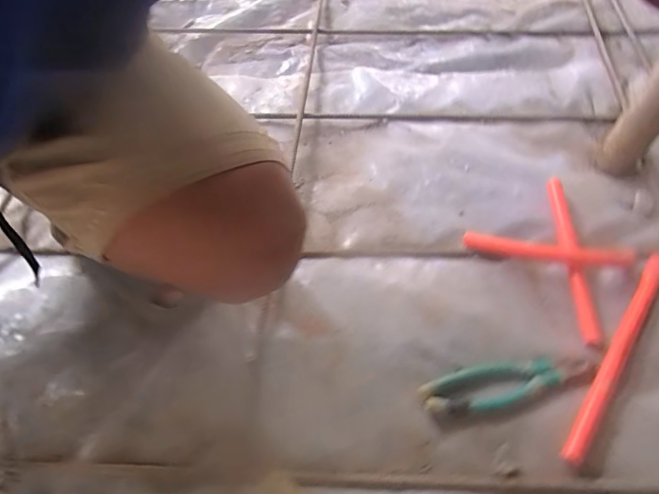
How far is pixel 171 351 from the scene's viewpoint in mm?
556

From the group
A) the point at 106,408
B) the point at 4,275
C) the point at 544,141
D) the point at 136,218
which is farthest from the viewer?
the point at 544,141

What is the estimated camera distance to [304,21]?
3.381 ft

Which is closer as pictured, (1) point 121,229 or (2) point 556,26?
(1) point 121,229

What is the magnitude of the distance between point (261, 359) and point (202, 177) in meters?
0.331

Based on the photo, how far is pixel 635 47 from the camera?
3.045 feet

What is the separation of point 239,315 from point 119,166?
13.20 inches

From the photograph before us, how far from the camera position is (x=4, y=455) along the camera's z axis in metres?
0.501

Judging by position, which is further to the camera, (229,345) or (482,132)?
(482,132)

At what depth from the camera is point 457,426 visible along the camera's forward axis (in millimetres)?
483

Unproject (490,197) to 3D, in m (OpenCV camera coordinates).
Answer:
(0.257, -0.079, 0.692)

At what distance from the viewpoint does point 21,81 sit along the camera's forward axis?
245 millimetres

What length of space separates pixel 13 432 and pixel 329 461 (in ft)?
1.247

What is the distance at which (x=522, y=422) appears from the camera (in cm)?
48.5

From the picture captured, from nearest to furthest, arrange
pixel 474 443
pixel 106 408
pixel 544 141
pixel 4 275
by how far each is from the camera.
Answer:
pixel 474 443 < pixel 106 408 < pixel 4 275 < pixel 544 141

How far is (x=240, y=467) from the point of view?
0.470 metres

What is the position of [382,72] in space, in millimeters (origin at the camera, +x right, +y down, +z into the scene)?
(113, -370, 915)

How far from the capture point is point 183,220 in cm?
26.3

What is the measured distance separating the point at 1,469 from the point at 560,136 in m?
0.946

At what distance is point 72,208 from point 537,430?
0.505 meters

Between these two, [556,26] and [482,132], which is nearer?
[482,132]

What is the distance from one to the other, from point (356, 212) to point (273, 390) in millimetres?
308

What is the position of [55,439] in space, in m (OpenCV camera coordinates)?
(-0.323, 0.226, 0.510)
